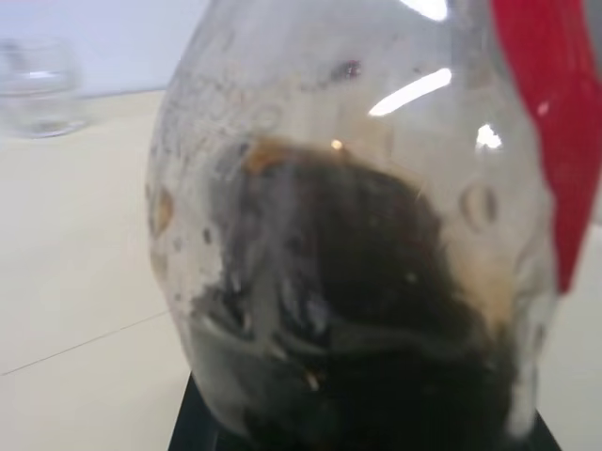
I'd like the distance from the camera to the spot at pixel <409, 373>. 0.070 metres
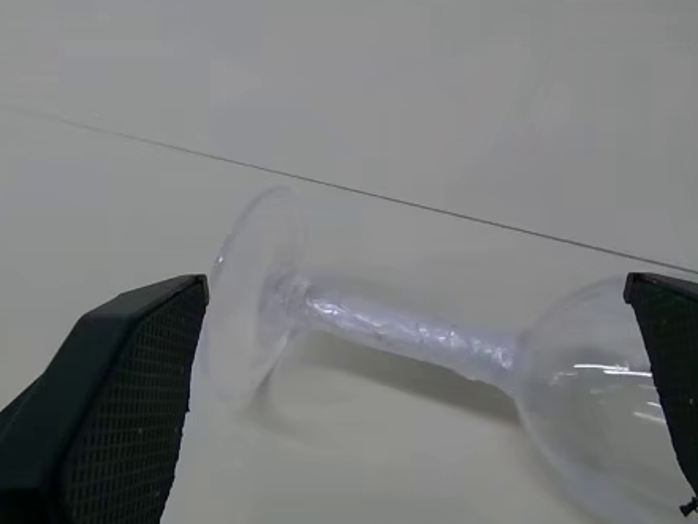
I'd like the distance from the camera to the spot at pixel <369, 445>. 0.195 metres
